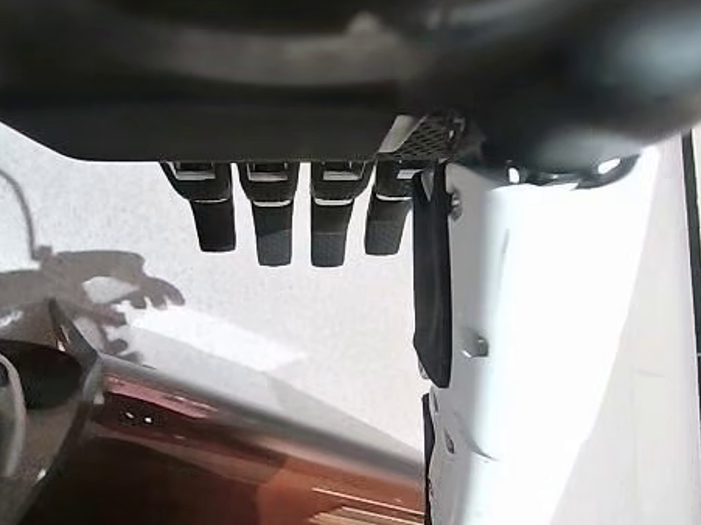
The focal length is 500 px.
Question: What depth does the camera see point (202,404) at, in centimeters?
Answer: Roughly 22.2 centimeters.

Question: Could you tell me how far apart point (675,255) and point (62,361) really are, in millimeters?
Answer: Roughly 1659 millimeters.

